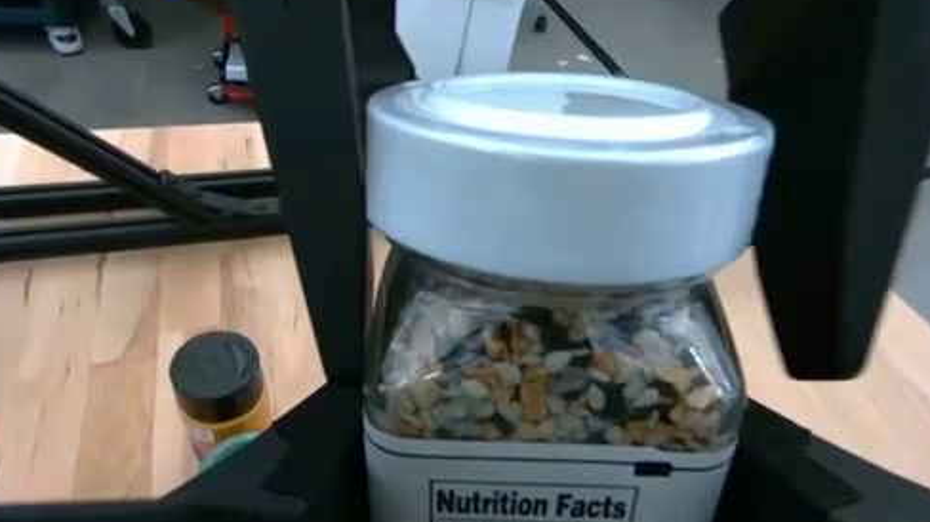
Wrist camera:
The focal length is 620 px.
Please tell me if, in the camera image, the end effector must shift up or down to be aimed at the white-lidded jar seen at (561, 355).
Answer: up
